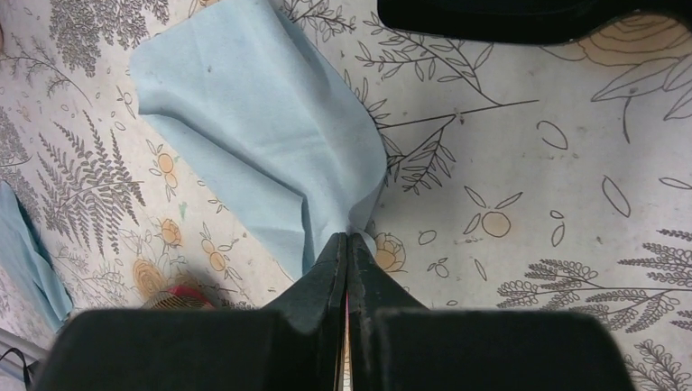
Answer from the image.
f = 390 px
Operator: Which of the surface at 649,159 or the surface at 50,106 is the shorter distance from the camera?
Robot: The surface at 649,159
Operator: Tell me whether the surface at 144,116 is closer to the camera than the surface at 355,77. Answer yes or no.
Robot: No
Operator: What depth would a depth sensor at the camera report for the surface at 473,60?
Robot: 4.7 inches
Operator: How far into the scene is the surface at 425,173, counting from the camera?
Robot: 5.4 inches
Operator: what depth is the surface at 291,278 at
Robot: 7.3 inches
